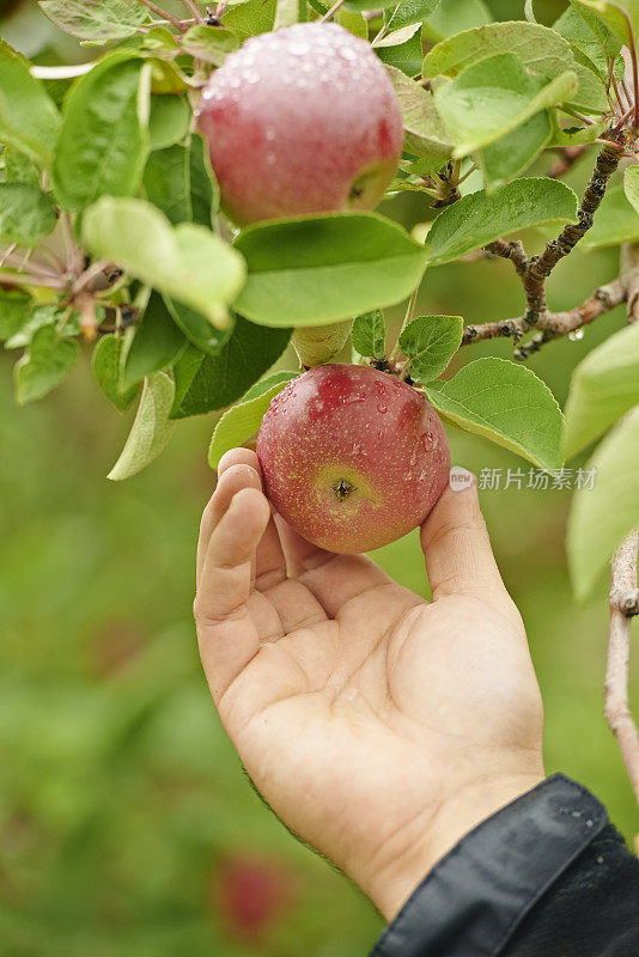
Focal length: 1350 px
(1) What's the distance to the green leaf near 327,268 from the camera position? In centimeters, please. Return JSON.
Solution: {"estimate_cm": 43.0}
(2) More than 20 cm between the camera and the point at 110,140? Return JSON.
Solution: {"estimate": true}
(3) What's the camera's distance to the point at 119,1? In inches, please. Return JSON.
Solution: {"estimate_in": 18.8}
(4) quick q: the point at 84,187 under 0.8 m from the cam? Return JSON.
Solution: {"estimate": true}
